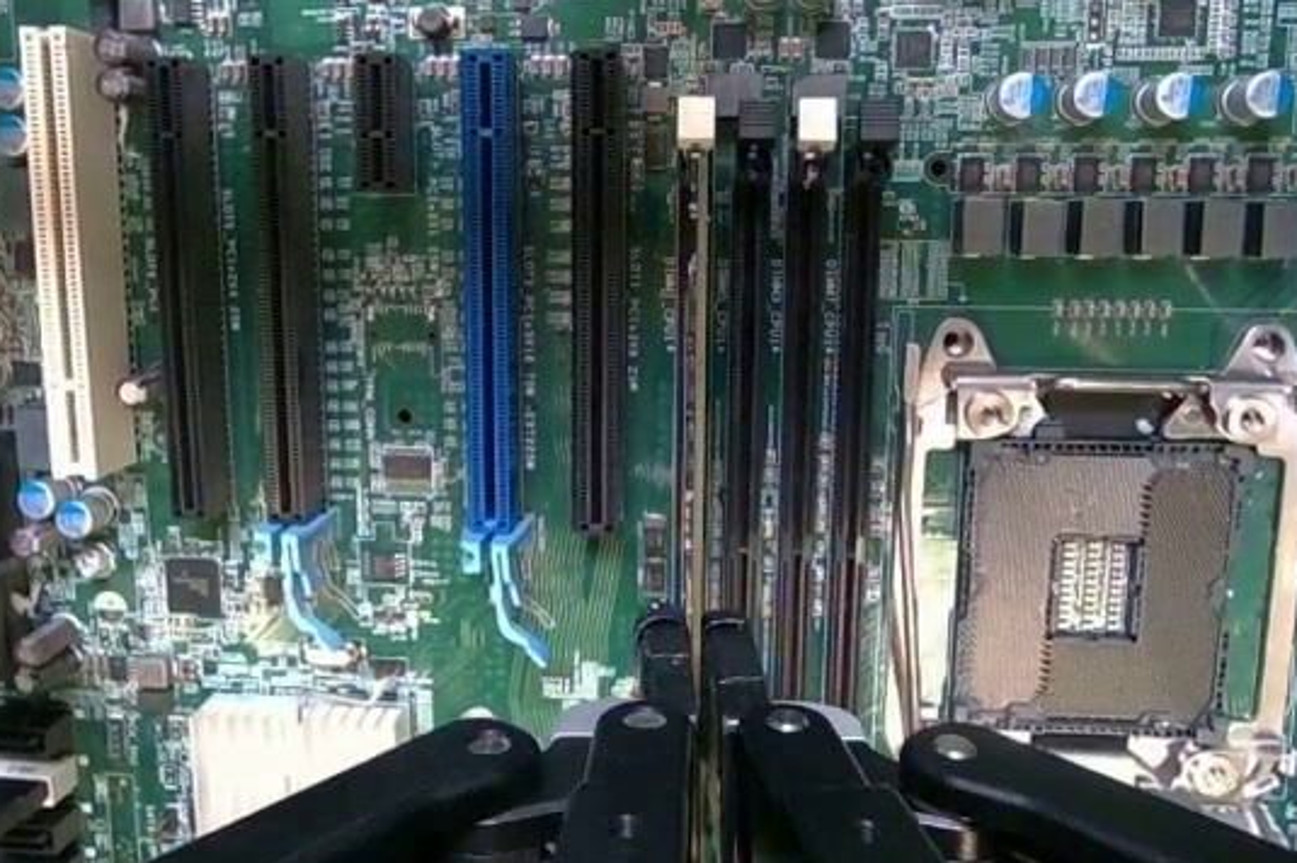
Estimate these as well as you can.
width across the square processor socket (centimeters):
4.8
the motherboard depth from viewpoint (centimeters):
17.6
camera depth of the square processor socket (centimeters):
18.2
